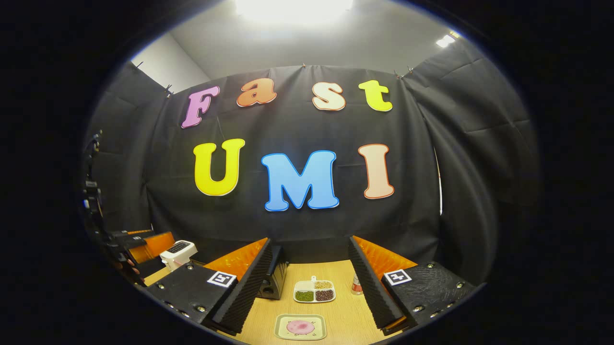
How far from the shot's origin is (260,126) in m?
0.691

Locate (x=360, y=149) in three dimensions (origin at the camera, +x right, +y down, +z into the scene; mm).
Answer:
(253, -150, 717)

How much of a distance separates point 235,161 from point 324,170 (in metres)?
0.424

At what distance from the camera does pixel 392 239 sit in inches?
27.79

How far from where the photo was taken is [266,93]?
0.703 meters

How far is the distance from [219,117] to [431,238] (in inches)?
58.34

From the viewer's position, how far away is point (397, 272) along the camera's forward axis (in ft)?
0.210

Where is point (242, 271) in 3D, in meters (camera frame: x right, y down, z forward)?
(-0.047, 0.076, 0.081)

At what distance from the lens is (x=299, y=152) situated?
2.295 ft

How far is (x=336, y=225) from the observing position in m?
0.699

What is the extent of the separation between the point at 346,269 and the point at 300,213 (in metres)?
0.394

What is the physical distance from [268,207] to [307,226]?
8.25 inches

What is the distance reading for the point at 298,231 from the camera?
69.0 centimetres

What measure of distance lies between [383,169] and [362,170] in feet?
0.378

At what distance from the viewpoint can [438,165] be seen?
0.656 meters

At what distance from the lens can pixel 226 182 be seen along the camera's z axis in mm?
660

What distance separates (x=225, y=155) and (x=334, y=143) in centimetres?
54.1

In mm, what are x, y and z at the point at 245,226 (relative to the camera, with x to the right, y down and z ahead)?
(-311, 280, 673)
